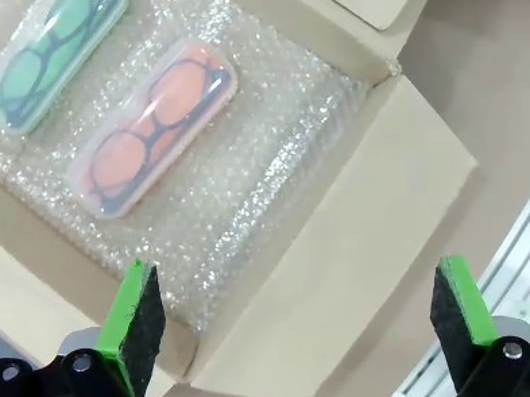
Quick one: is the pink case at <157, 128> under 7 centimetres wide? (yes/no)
Yes
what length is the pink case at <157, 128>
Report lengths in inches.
6.9 inches
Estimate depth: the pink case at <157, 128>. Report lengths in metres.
0.402 metres
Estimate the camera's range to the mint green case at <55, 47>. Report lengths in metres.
0.380 metres
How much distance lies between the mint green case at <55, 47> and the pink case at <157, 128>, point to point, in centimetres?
11.2 centimetres
